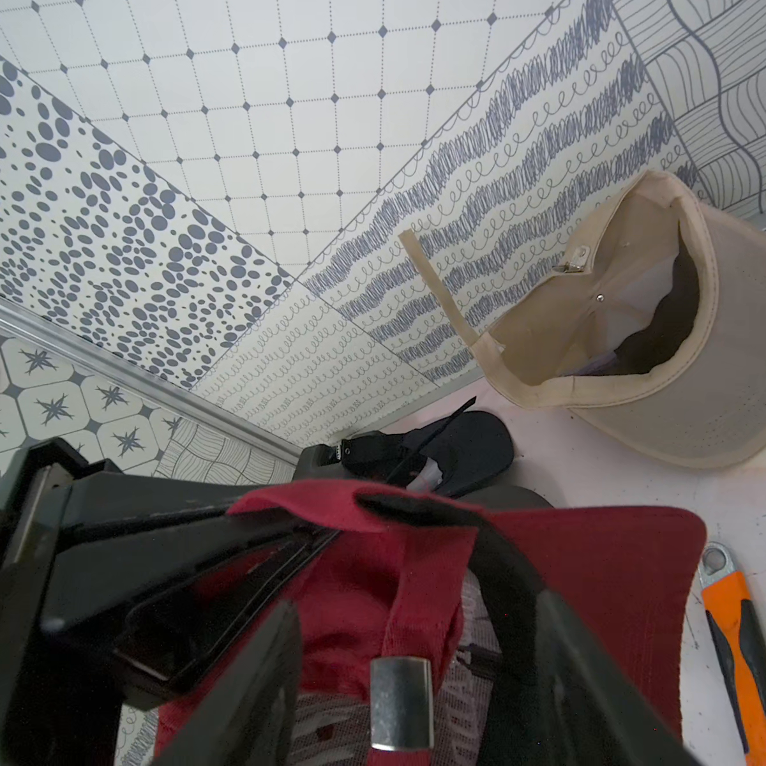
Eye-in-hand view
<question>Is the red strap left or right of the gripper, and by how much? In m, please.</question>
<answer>0.003 m to the right.</answer>
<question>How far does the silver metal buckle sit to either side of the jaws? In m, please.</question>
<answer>0.004 m to the left.</answer>
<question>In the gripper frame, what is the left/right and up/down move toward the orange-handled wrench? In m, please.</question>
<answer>0.204 m to the right and 0.176 m down.</answer>
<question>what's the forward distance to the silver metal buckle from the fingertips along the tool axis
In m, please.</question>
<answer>0.007 m.</answer>
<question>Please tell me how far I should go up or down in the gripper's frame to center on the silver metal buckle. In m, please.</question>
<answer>0.044 m down.</answer>
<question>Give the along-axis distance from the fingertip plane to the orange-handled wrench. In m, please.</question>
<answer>0.104 m.</answer>
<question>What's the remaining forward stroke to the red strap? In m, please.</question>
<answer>0.025 m.</answer>
